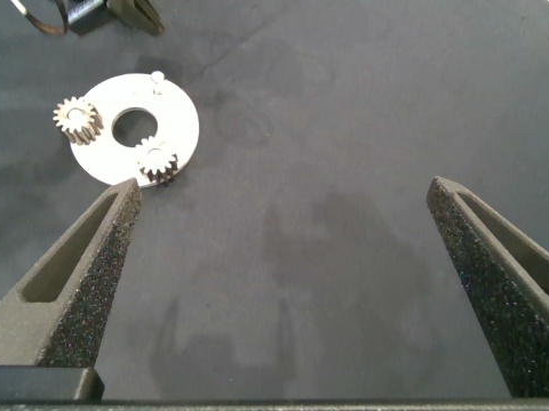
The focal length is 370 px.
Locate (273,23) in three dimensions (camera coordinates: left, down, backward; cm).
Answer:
(0.2, -23.2, -47.1)

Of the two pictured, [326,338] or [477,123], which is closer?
[326,338]

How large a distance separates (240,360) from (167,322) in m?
0.078

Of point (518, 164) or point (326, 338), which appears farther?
point (518, 164)

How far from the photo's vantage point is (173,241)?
0.371 metres

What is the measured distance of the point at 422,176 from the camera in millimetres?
432

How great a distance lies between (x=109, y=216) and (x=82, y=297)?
2.7 centimetres

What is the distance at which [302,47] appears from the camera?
466 mm

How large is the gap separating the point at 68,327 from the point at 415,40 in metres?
0.532

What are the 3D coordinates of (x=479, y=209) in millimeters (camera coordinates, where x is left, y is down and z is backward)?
(-58, 1, -110)

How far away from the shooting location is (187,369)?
1.106 ft

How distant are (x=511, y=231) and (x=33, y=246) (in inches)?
15.44

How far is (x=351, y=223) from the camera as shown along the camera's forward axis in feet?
1.323

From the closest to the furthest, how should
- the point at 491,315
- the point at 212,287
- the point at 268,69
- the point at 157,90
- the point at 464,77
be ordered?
the point at 491,315 → the point at 212,287 → the point at 157,90 → the point at 268,69 → the point at 464,77

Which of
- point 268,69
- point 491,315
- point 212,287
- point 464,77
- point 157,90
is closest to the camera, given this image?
point 491,315

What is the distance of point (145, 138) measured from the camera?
1.316 feet

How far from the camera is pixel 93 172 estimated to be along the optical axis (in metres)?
0.375

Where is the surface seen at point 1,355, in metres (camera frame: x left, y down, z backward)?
(0.050, 0.028, -0.064)

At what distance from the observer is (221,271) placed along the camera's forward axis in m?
0.369

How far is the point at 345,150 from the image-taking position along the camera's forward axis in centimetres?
42.9

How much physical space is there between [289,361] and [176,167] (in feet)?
0.720

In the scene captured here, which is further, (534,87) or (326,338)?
(534,87)

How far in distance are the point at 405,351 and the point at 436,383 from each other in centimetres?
4.0
